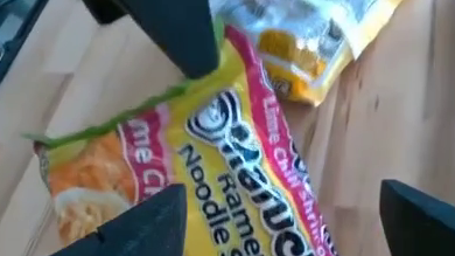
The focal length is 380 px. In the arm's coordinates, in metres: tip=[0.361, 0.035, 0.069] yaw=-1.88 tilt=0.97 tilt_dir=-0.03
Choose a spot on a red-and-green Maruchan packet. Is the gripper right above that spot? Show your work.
Red-and-green Maruchan packet: pixel (244, 201)
Where the gripper would land: (307, 219)
Offset right in the picture ≈ -0.020 m
Offset up in the picture ≈ 0.006 m
Picture right, in the arm's axes = (cos(yaw), sin(yaw)) = (cos(-1.88), sin(-1.88)) = (-0.304, -0.953)
Picture up, in the arm's axes = (-sin(yaw), cos(yaw)) = (0.953, -0.304)
Move = offset right × picture right + offset up × picture up = -0.020 × (-0.304, -0.953) + 0.006 × (0.953, -0.304) = (0.012, 0.017) m
Goal = tip + move = (0.361, 0.035) + (0.012, 0.017) = (0.373, 0.052) m
Distance to move = √(0.012² + 0.017²) = 0.021 m
Lined up (within 0.02 m)? 0.021 ≥ 0.02, so no
